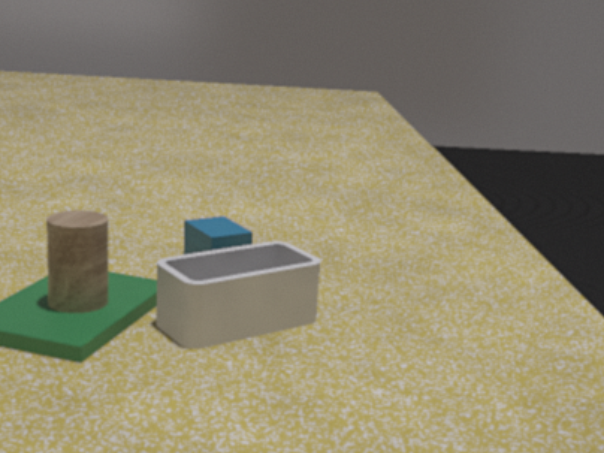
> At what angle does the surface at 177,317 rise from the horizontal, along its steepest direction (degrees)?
90
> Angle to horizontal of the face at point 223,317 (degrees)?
90
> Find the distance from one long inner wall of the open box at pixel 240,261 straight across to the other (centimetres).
3.6
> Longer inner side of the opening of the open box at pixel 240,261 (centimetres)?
7.7
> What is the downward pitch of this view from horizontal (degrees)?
17
